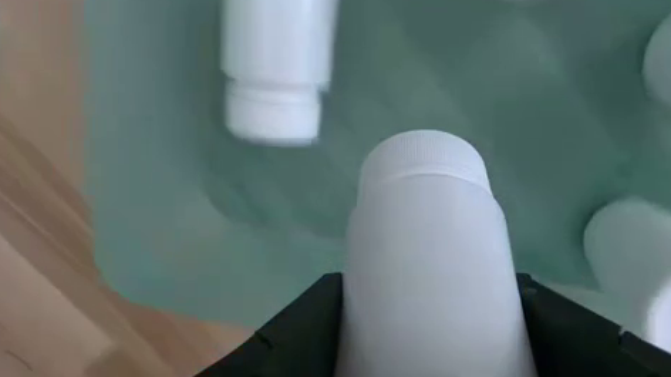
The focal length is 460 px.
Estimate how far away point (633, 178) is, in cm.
19.3
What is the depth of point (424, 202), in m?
0.094
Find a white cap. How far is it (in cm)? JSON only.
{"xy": [273, 113], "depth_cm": 15.8}
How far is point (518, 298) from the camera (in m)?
0.090
